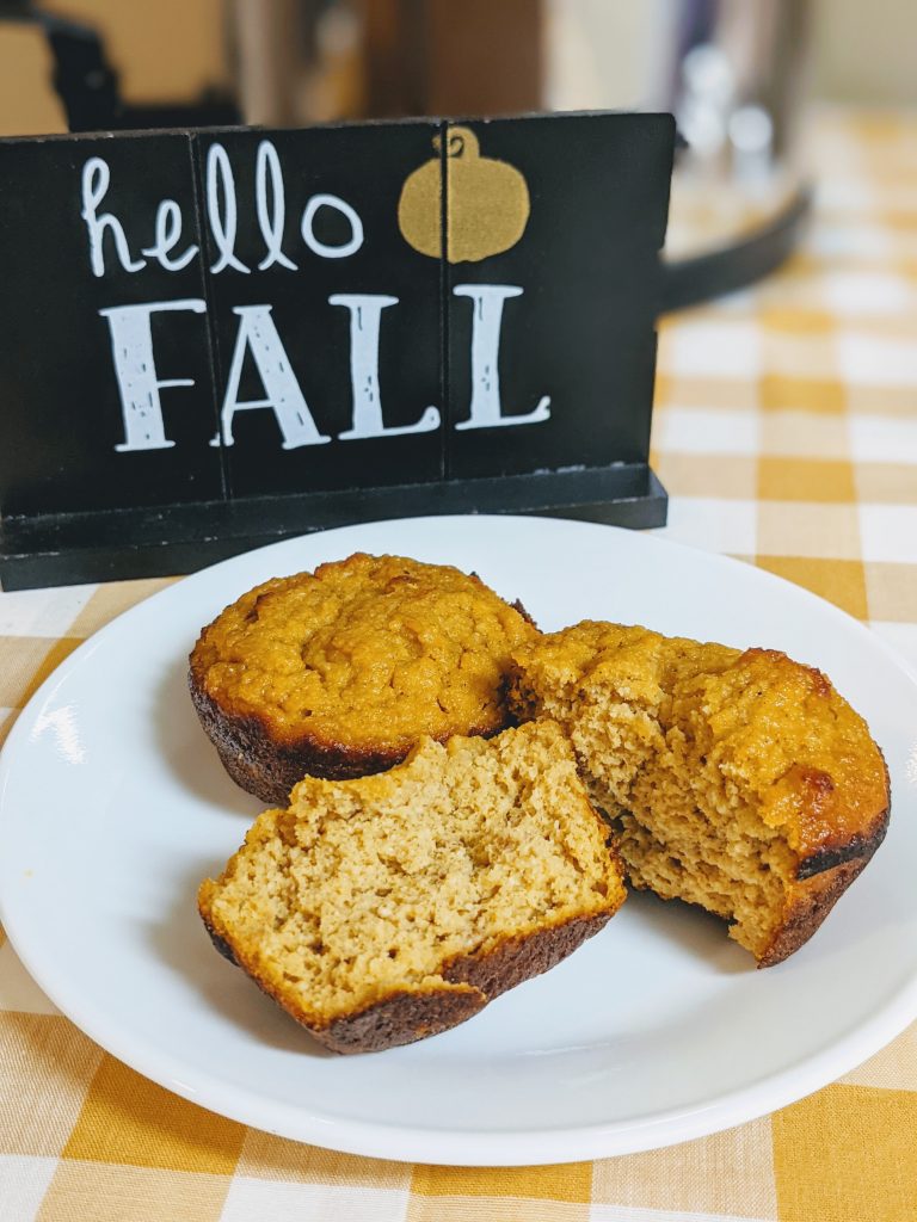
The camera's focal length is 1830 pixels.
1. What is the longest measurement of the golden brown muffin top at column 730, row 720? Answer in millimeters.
about 66 millimeters
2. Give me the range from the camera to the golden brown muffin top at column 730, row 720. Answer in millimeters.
about 313 millimeters
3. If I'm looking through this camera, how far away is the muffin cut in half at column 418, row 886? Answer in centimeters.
about 30.6 centimeters
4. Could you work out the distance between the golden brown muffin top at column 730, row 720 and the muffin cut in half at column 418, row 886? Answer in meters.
about 0.060 meters
